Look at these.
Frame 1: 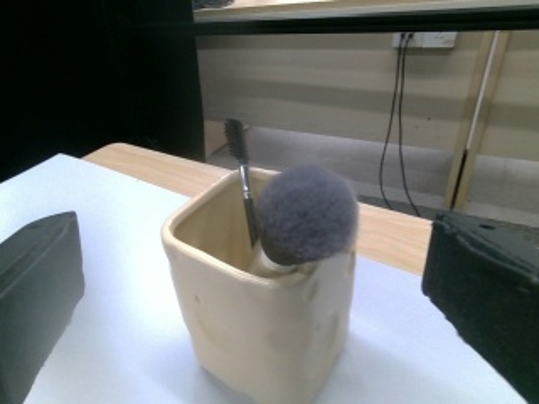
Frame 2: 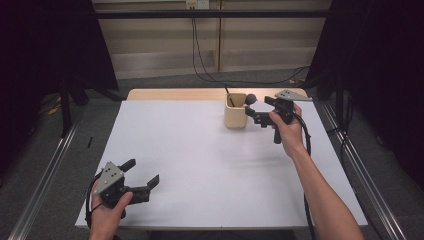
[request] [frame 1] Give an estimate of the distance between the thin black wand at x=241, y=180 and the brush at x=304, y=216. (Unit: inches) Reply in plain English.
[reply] It's about 4.2 inches.
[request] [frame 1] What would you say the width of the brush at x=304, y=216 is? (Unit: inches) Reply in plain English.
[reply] Approximately 1.2 inches.
